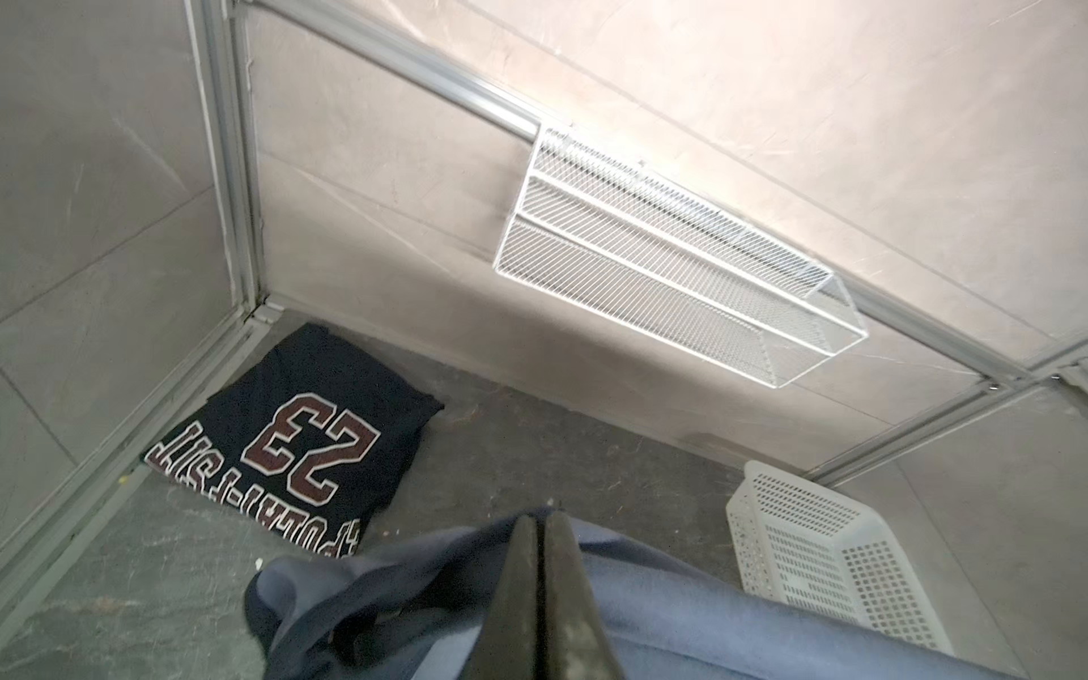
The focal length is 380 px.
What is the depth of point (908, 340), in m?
0.612
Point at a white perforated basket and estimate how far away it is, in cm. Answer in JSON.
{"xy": [821, 558], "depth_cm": 74.9}
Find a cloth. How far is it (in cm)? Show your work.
Pixel: (300, 445)
Edge pixels: (224, 389), (394, 492)
Size in the image = sqrt((394 - 224)**2 + (492 - 389)**2) = 199 px
True size ~ 25.4 cm
Depth = focal length * true size / size in the image = 380 * 25.4 / 199 = 48.5 cm
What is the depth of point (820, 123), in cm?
42.6
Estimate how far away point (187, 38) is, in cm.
39.1
